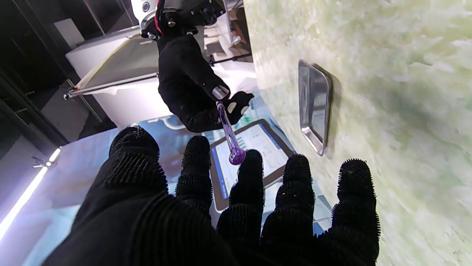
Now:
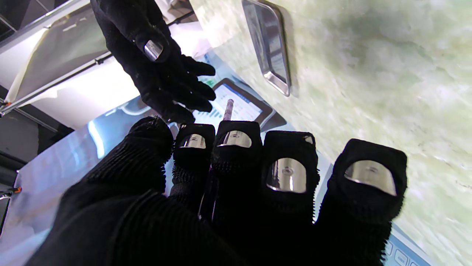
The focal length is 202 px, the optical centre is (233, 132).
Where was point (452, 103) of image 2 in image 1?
out of view
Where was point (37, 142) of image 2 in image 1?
[82, 126]
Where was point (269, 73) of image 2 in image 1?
[307, 128]
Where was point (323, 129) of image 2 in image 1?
hidden
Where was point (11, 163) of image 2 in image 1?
[55, 137]
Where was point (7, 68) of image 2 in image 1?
[87, 61]
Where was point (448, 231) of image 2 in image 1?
out of view
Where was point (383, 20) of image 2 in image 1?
[431, 117]
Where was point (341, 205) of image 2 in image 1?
on the gripper
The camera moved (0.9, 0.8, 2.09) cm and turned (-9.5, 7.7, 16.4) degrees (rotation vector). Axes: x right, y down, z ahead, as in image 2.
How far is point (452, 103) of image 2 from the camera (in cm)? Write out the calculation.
Same point in image 1: out of view, so can't triangulate
Estimated depth ≈ 18.8 cm
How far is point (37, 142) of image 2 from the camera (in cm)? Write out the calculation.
Same point in image 1: (82, 126)
Lens distortion: small
With the camera's turn undone = (82, 126) rotated by (9.5, -7.7, -16.4) degrees = (35, 142)
Parallax in x = 35 − 37 = -2 px, too small to triangulate
Estimated depth ≈ 280.3 cm
